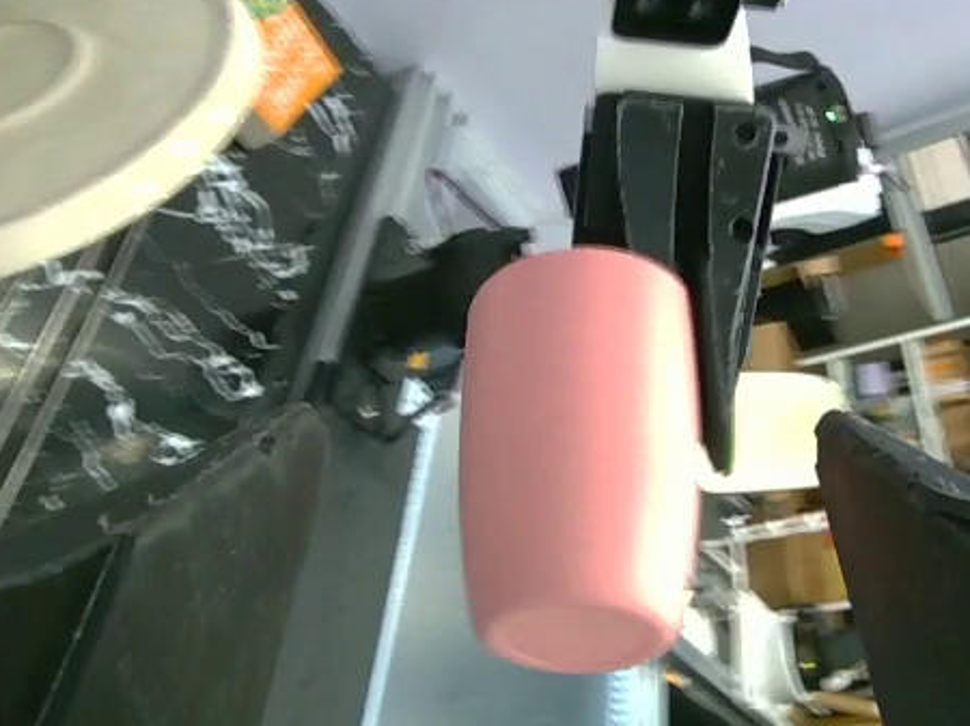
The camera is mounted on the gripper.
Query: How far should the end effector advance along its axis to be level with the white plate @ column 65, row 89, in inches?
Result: Approximately 7 in.
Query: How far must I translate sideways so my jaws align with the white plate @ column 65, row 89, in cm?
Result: 20 cm left to line up with the white plate @ column 65, row 89.
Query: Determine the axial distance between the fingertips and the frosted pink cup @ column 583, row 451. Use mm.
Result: Around 27 mm to go.
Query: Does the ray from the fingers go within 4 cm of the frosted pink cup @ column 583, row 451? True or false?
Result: False
